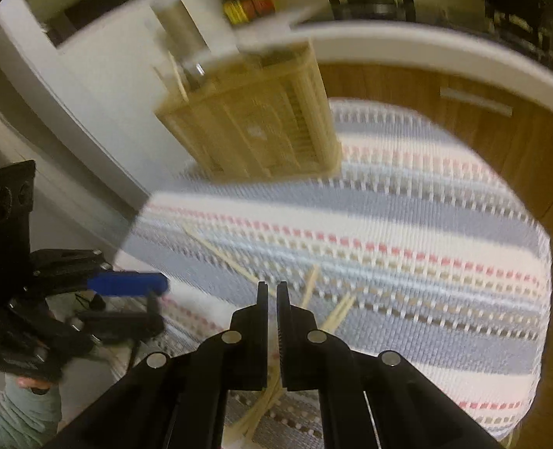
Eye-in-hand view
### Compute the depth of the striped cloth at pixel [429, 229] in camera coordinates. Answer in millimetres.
204

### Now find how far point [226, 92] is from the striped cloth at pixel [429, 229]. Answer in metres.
0.233

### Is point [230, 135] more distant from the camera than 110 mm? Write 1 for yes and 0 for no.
1

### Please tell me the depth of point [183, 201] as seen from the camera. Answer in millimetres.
362

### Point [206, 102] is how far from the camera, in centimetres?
20.5

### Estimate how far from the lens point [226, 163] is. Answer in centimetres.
29.3

